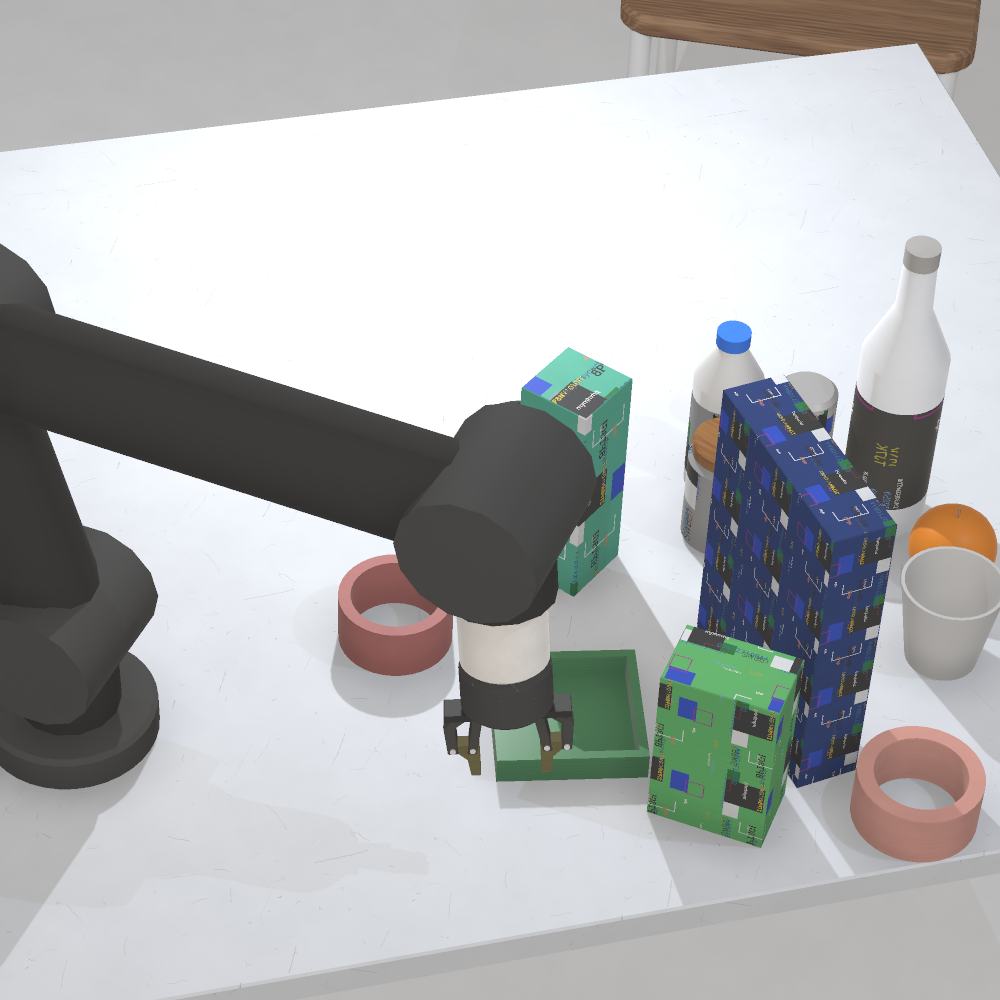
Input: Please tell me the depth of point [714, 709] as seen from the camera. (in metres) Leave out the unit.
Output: 2.26
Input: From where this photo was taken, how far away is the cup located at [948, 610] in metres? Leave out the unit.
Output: 2.51
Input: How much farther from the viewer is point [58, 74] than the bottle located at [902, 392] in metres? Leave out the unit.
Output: 1.80
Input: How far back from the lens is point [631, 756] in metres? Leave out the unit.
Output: 2.38
